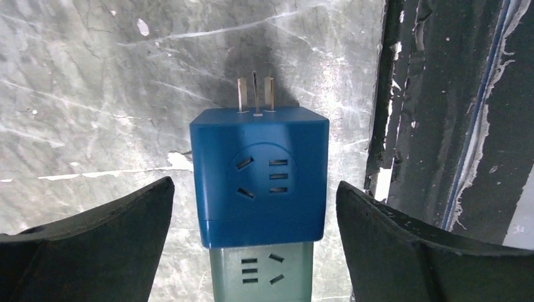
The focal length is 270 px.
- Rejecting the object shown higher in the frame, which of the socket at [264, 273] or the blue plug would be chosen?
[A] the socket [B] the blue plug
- [A] the socket
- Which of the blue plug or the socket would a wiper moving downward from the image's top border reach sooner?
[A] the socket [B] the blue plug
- [B] the blue plug
